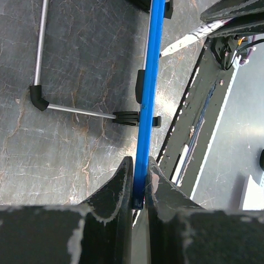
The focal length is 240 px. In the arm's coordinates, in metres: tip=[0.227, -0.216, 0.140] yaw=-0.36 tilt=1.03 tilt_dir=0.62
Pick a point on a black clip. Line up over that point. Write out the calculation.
Black clip: at (133, 118)
Spot straight below the gripper: (50, 141)
Gap right in the picture ≈ 0.106 m
Gap up in the picture ≈ 0.021 m
Picture right, in the arm's axes = (cos(yaw), sin(yaw)) = (cos(-0.36), sin(-0.36)) = (0.936, -0.352)
Picture up, in the arm's axes = (-sin(yaw), cos(yaw)) = (0.352, 0.936)
Move = gap right × picture right + gap up × picture up = 0.106 × (0.936, -0.352) + 0.021 × (0.352, 0.936) = (0.107, -0.018) m
Target = tip + move = (0.227, -0.216) + (0.107, -0.018) = (0.334, -0.234) m
Distance to move = √(0.107² + (-0.018)²) = 0.109 m
Already lined up (within 0.02 m)? 0.109 ≥ 0.02, so no
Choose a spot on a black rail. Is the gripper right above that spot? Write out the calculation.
Black rail: at (194, 114)
Spot straight below the gripper: (50, 141)
Gap right in the picture ≈ 0.266 m
Gap up in the picture ≈ 0.023 m
Picture right, in the arm's axes = (cos(yaw), sin(yaw)) = (cos(-0.36), sin(-0.36)) = (0.936, -0.352)
Picture up, in the arm's axes = (-sin(yaw), cos(yaw)) = (0.352, 0.936)
Move = gap right × picture right + gap up × picture up = 0.266 × (0.936, -0.352) + 0.023 × (0.352, 0.936) = (0.257, -0.072) m
Target = tip + move = (0.227, -0.216) + (0.257, -0.072) = (0.484, -0.288) m
Distance to move = √(0.257² + (-0.072)²) = 0.267 m
Lined up (within 0.02 m)? 0.267 ≥ 0.02, so no
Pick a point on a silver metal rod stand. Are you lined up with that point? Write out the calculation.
Silver metal rod stand: at (41, 47)
Spot straight below the gripper: (50, 141)
Gap right in the picture ≈ -0.006 m
Gap up in the picture ≈ 0.093 m
Picture right, in the arm's axes = (cos(yaw), sin(yaw)) = (cos(-0.36), sin(-0.36)) = (0.936, -0.352)
Picture up, in the arm's axes = (-sin(yaw), cos(yaw)) = (0.352, 0.936)
Move = gap right × picture right + gap up × picture up = -0.006 × (0.936, -0.352) + 0.093 × (0.352, 0.936) = (0.027, 0.089) m
Target = tip + move = (0.227, -0.216) + (0.027, 0.089) = (0.254, -0.127) m
Distance to move = √(0.027² + 0.089²) = 0.093 m
Lined up (within 0.02 m)? 0.093 ≥ 0.02, so no
